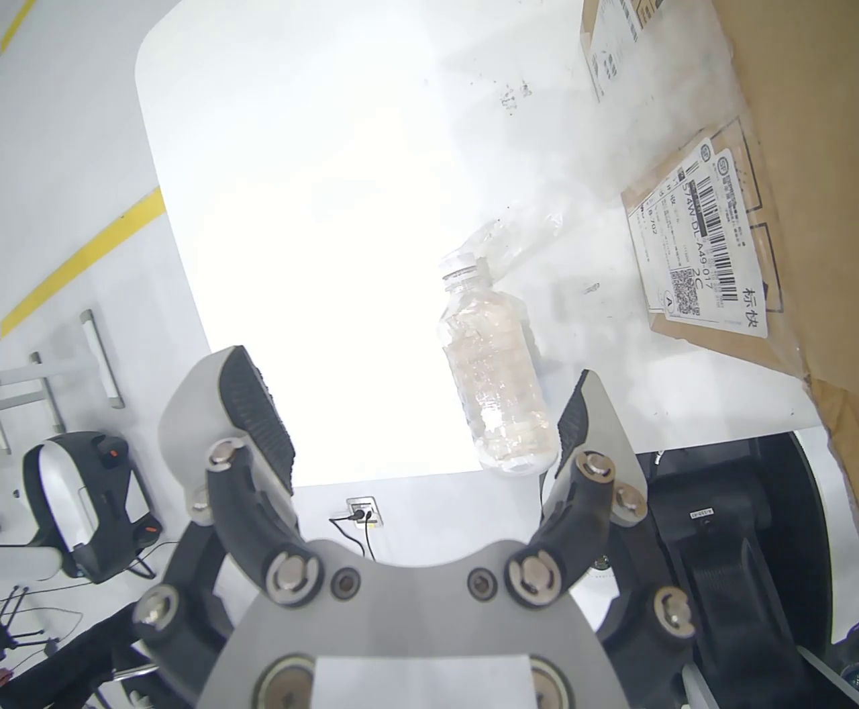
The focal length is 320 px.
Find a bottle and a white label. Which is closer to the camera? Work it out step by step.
Bottle: pixel (514, 434), depth ~ 26.0 cm
White label: pixel (690, 232), depth ~ 15.5 cm
Comparison: 15.5 < 26.0
Closer: white label
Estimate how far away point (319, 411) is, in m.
0.36
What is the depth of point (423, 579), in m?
0.06
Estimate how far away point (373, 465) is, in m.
0.35
